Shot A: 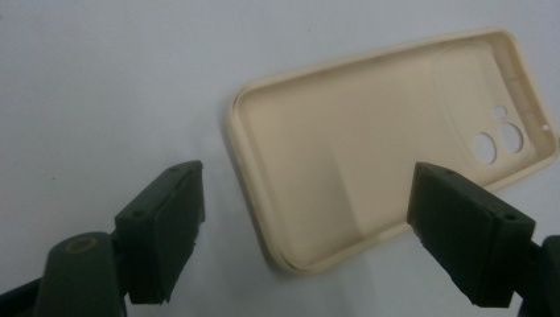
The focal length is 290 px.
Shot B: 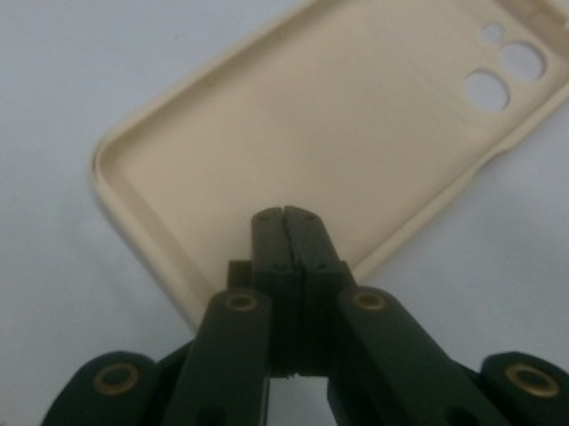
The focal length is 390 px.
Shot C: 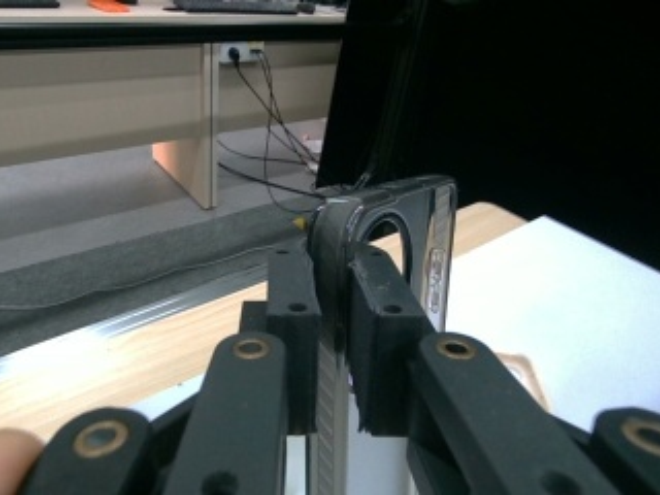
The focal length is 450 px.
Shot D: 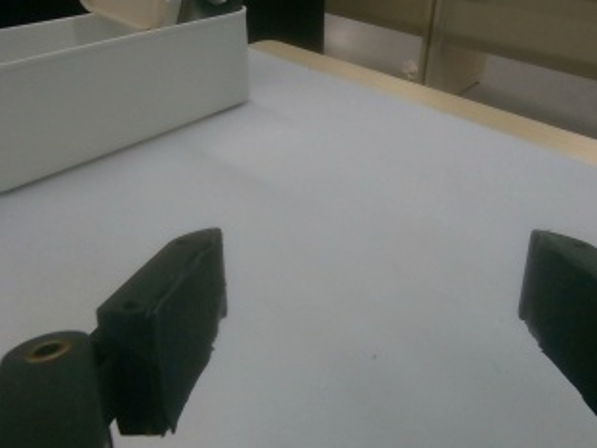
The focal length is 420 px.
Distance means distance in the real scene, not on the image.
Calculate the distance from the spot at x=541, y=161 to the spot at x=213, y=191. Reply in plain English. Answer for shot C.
My estimate is 117.3 cm.
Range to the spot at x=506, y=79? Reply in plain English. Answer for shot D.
The spot at x=506, y=79 sits about 220.5 cm away.
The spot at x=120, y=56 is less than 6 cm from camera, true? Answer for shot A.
no
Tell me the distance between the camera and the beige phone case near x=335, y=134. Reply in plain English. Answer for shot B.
Roughly 13.2 cm from the viewpoint.
